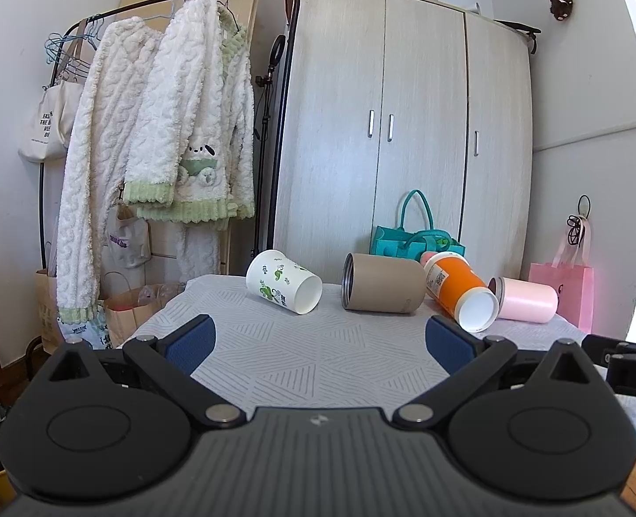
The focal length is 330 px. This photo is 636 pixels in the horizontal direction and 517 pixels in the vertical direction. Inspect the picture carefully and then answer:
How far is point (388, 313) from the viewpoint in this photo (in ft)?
1.43

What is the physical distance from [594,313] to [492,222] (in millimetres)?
558

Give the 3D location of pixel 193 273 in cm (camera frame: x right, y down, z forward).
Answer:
(-43.0, 5.6, 108.1)

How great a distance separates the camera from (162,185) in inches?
24.78

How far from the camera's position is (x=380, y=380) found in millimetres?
265

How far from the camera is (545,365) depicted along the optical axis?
0.07m

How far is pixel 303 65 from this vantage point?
1005mm

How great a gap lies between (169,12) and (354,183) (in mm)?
934

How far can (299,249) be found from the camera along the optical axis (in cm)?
113.3

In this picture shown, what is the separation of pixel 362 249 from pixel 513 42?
1.15 meters

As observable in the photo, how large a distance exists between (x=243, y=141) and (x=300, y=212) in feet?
1.01

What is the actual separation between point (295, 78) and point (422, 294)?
0.92m

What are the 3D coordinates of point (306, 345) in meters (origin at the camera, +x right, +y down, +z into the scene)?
(-0.012, 0.087, 0.318)

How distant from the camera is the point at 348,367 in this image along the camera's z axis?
28.5 centimetres

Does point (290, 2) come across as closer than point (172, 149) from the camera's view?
No

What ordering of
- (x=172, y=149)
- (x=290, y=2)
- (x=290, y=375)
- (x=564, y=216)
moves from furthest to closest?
1. (x=564, y=216)
2. (x=290, y=2)
3. (x=172, y=149)
4. (x=290, y=375)

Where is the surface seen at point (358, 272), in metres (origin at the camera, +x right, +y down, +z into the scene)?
(0.050, 0.018, 0.403)

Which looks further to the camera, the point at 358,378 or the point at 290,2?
the point at 290,2

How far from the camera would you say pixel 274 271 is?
405mm

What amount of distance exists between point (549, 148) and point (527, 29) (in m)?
0.57

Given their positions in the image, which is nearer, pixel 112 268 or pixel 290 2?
pixel 290 2

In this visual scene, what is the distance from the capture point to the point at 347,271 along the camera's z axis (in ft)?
1.49

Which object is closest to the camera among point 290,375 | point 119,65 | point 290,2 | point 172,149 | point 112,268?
point 290,375
